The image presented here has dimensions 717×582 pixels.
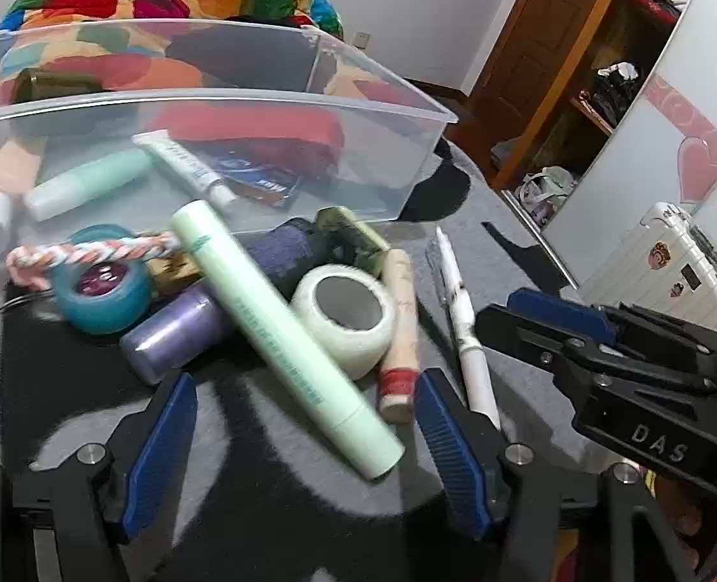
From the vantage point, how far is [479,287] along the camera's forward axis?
22.4cm

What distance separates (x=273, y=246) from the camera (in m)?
0.15

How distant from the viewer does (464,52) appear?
2098 mm

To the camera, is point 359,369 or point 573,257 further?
point 573,257

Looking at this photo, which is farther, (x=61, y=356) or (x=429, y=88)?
(x=429, y=88)

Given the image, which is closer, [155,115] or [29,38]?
[155,115]

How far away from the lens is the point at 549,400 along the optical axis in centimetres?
17.9

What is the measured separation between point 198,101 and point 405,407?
130mm

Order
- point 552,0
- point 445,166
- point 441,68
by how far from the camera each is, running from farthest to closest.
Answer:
point 441,68 > point 552,0 > point 445,166

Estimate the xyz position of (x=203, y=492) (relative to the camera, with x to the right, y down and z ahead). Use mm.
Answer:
(-44, 61, 101)

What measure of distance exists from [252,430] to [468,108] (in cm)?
262.0

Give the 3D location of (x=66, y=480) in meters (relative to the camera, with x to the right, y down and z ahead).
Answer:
(-0.056, 0.039, 0.055)

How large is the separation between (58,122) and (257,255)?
0.289 ft

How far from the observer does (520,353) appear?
0.485ft

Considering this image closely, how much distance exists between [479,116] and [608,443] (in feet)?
8.29

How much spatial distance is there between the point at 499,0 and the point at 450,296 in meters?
2.52

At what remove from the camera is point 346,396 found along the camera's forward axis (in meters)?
0.12

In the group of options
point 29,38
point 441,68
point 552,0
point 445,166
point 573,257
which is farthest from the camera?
point 441,68

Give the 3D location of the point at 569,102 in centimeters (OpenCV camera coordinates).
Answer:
(82.3, -68.6, 121.5)

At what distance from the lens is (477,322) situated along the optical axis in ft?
0.55

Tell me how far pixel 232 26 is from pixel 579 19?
212.7 centimetres

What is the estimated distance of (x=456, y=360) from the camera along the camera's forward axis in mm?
175

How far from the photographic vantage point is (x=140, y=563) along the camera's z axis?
7.8cm
